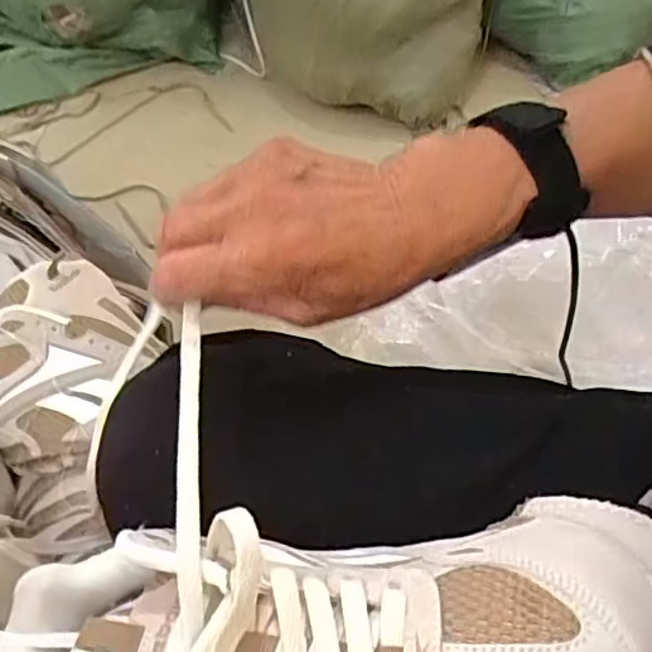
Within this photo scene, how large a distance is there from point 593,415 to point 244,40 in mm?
1120

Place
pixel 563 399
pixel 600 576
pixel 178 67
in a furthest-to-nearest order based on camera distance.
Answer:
pixel 178 67 → pixel 563 399 → pixel 600 576

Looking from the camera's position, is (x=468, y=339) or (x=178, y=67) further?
(x=178, y=67)

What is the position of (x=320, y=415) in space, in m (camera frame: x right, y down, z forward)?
(-0.002, 0.044, 0.350)

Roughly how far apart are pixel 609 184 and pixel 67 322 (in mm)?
355

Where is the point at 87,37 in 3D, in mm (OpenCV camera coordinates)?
(-409, -501, 1244)

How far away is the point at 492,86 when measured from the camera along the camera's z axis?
115.0 centimetres

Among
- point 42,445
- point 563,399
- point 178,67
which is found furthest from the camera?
point 178,67

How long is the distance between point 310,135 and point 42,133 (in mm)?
459

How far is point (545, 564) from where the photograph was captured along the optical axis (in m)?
0.237

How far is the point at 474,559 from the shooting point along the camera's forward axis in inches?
9.73

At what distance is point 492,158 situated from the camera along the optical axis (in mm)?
304

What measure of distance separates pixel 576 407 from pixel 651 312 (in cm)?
49.6

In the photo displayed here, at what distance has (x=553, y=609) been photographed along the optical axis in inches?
8.79

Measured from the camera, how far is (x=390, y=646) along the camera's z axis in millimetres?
230

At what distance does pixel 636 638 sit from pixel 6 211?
1.883ft

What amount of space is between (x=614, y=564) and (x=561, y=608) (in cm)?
2.7

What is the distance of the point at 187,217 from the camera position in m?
0.302

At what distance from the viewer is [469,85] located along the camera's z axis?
1.136m

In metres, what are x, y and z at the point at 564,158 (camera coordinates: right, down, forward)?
(0.107, -0.075, 0.310)

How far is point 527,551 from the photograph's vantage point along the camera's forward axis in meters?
0.245

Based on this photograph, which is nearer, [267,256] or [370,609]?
[370,609]
